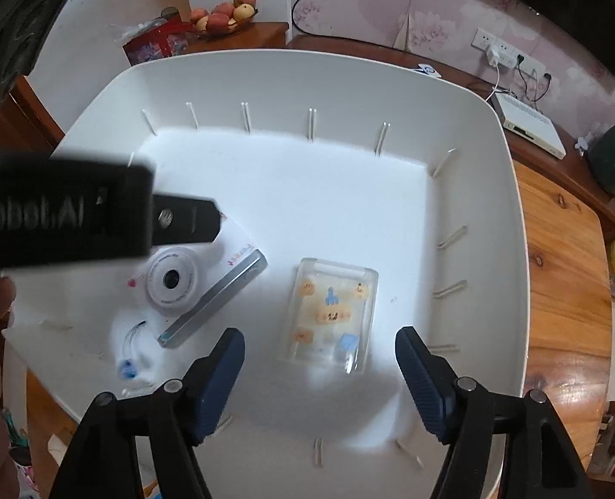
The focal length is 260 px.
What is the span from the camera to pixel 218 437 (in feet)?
0.353

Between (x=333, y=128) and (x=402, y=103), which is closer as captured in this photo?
(x=402, y=103)

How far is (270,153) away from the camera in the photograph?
0.685 feet

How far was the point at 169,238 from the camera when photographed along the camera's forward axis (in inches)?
3.17

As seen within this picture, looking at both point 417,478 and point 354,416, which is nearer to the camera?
point 417,478

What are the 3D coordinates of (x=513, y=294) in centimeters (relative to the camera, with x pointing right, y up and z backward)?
(8.7, -1.8, -8.7)

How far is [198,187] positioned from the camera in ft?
0.652

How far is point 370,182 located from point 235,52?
14.4 cm

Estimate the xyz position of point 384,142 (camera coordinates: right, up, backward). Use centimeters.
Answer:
(6.0, 8.7, -19.5)

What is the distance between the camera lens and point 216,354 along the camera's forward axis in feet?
0.293

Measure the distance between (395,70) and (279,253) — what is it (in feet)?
0.477

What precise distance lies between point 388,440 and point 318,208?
0.165 meters

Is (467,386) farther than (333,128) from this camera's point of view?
No

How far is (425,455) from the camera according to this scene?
3.92 inches

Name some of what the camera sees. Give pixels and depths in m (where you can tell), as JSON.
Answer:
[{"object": "white router box", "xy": [529, 125], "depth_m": 0.598}, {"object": "red box", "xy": [156, 46]}, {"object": "white power strip", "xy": [504, 52]}, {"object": "glossy wooden tabletop", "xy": [566, 285]}]

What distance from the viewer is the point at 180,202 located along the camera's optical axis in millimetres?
83

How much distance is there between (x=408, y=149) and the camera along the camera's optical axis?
0.633 feet

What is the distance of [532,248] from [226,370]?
0.833ft
